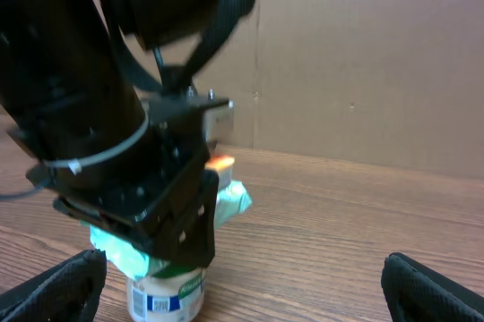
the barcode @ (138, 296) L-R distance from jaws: left 80 mm
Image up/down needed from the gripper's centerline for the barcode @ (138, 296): down
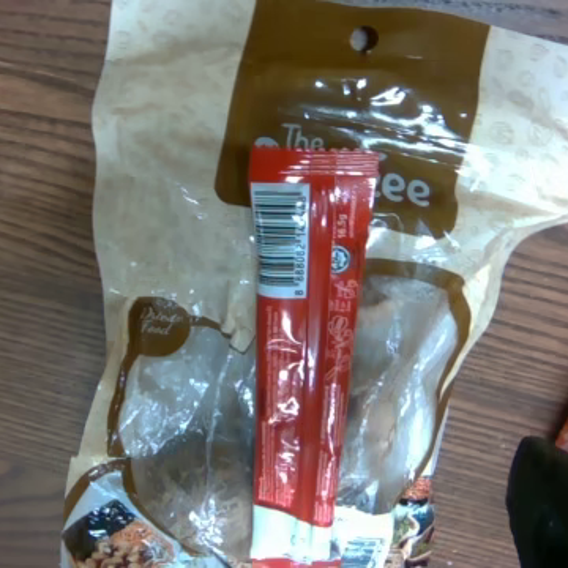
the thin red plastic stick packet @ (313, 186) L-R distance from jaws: right 23 mm
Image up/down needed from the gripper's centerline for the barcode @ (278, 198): up
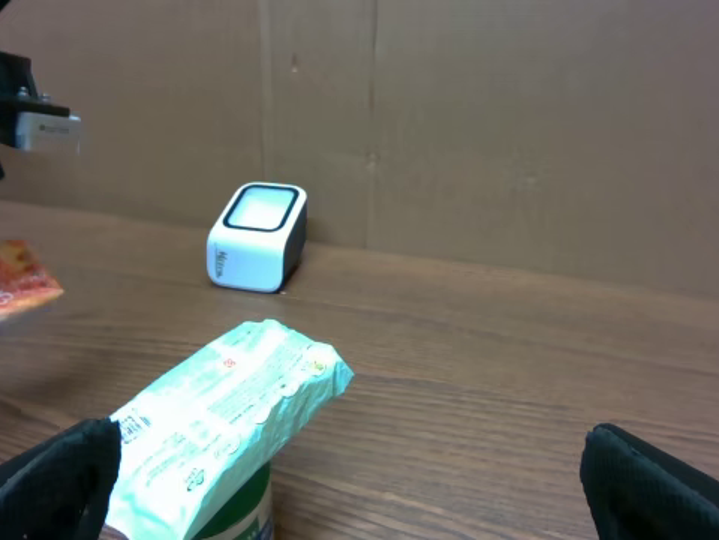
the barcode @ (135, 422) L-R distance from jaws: left 89 mm
